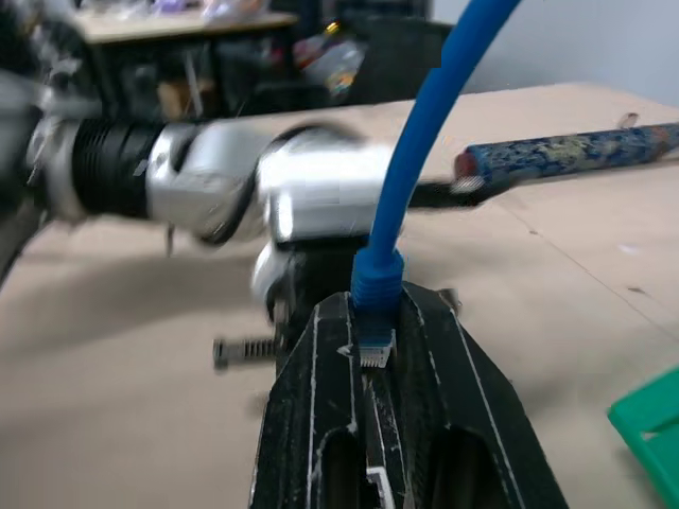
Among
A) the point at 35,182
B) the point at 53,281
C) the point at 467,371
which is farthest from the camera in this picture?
the point at 53,281

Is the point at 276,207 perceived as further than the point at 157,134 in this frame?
No

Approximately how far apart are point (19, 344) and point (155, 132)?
14.6 cm

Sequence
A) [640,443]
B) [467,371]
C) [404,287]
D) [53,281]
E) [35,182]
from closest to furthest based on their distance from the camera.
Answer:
[467,371], [404,287], [640,443], [35,182], [53,281]

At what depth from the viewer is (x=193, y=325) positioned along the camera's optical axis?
9.67 inches

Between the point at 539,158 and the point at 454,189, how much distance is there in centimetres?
21.0

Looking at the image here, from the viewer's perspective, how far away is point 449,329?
0.242 ft

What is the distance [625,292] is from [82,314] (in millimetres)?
342

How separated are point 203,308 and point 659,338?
0.26 m

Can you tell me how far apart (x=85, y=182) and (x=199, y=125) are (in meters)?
0.07

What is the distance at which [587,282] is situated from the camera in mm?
271

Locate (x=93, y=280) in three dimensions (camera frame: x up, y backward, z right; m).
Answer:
(-0.016, -0.284, -0.163)

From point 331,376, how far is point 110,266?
280 mm

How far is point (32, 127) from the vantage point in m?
0.21

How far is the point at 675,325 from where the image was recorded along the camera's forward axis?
0.24 metres

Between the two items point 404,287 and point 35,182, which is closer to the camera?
point 404,287

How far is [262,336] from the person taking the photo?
0.23 metres

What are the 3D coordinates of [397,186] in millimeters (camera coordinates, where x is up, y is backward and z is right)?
(12, -72, 11)

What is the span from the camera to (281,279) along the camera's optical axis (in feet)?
0.53

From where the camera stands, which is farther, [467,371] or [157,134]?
[157,134]

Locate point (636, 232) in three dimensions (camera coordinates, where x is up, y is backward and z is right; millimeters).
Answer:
(18, -318, 233)

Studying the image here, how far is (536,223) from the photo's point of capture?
13.10 inches

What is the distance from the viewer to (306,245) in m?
0.15
